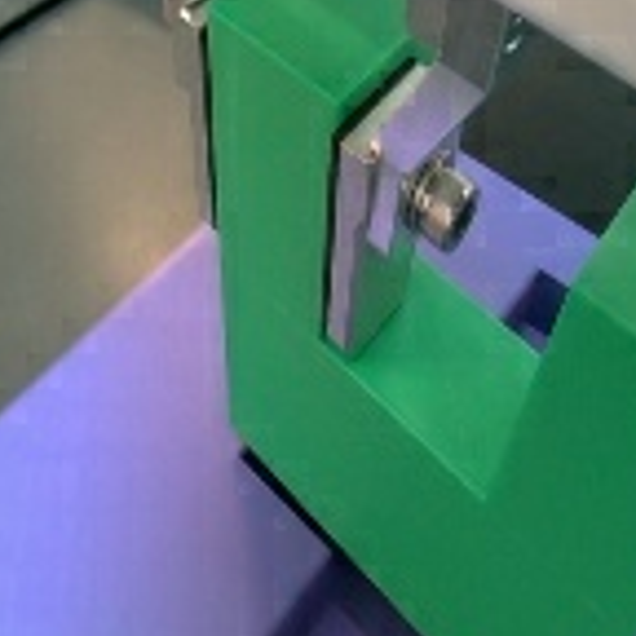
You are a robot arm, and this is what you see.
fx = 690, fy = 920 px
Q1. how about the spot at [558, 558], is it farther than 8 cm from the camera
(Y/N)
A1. Y

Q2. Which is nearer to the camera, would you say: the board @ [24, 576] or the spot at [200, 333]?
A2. The board @ [24, 576] is closest.

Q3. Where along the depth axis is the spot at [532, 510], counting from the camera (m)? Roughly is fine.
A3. Roughly 0.12 m from the viewpoint.

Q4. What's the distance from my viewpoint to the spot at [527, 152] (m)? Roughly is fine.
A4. The depth is 0.34 m.

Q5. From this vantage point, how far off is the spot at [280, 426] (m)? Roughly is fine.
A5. Its depth is about 0.18 m.

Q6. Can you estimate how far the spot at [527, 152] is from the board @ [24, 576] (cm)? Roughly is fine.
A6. ~26 cm

